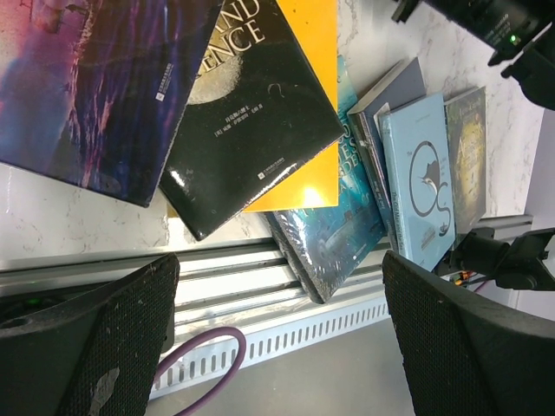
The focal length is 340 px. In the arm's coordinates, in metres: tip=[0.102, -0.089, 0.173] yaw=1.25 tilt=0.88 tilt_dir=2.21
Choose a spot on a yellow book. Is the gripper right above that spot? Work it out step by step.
Yellow book: at (313, 186)
Spot straight below the gripper: (187, 208)
Offset right in the image ~ 0.113 m
Offset up in the image ~ 0.007 m
Image right, in the arm's axes = (cos(yaw), sin(yaw)) = (cos(1.25), sin(1.25)) = (0.315, 0.949)
Image up, in the arm's axes = (-sin(yaw), cos(yaw)) = (-0.949, 0.315)
Move = offset right * image right + offset up * image up = 0.113 * (0.315, 0.949) + 0.007 * (-0.949, 0.315) = (0.029, 0.109) m
Goal = tip + move = (0.102, -0.089) + (0.029, 0.109) = (0.131, 0.020) m
Distance to move = sqrt(0.029**2 + 0.109**2) = 0.113 m
Lined up (within 0.02 m)? 0.113 >= 0.02, so no
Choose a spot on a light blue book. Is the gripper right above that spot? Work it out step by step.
Light blue book: at (413, 129)
Spot straight below the gripper: (187, 208)
Offset right in the image ~ 0.256 m
Offset up in the image ~ 0.059 m
Image right, in the arm's axes = (cos(yaw), sin(yaw)) = (cos(1.25), sin(1.25)) = (0.315, 0.949)
Image up, in the arm's axes = (-sin(yaw), cos(yaw)) = (-0.949, 0.315)
Move = offset right * image right + offset up * image up = 0.256 * (0.315, 0.949) + 0.059 * (-0.949, 0.315) = (0.025, 0.262) m
Goal = tip + move = (0.102, -0.089) + (0.025, 0.262) = (0.127, 0.173) m
Distance to move = sqrt(0.025**2 + 0.262**2) = 0.263 m
Lined up (within 0.02 m)? 0.263 >= 0.02, so no
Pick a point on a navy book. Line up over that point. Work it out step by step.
Navy book: at (324, 242)
Spot straight below the gripper: (187, 208)
Offset right in the image ~ 0.155 m
Offset up in the image ~ -0.059 m
Image right, in the arm's axes = (cos(yaw), sin(yaw)) = (cos(1.25), sin(1.25)) = (0.315, 0.949)
Image up, in the arm's axes = (-sin(yaw), cos(yaw)) = (-0.949, 0.315)
Move = offset right * image right + offset up * image up = 0.155 * (0.315, 0.949) + (-0.059) * (-0.949, 0.315) = (0.105, 0.129) m
Goal = tip + move = (0.102, -0.089) + (0.105, 0.129) = (0.207, 0.040) m
Distance to move = sqrt(0.105**2 + 0.129**2) = 0.166 m
Lined up already (within 0.02 m)? 0.166 >= 0.02, so no
